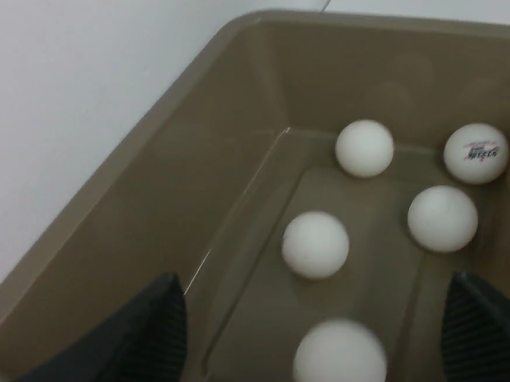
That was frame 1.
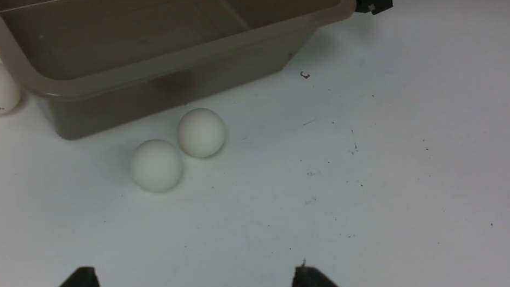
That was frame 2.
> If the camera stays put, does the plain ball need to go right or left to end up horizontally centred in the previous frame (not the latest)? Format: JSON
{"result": "left"}
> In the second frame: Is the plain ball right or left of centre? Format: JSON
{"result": "left"}
